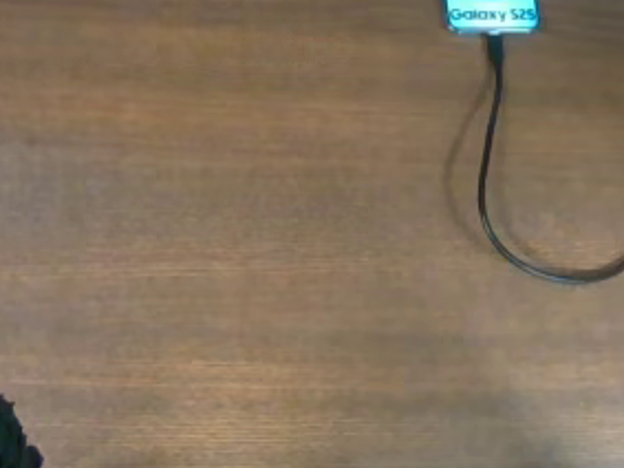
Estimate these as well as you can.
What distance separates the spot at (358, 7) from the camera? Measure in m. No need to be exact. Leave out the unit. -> 0.50
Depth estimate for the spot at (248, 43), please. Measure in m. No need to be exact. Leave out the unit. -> 0.48
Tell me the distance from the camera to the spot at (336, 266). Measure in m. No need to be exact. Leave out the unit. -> 0.46
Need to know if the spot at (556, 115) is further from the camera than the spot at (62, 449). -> Yes
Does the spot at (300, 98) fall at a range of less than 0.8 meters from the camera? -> Yes
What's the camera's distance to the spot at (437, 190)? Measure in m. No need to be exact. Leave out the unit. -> 0.47
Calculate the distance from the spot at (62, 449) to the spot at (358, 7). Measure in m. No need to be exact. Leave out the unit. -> 0.34
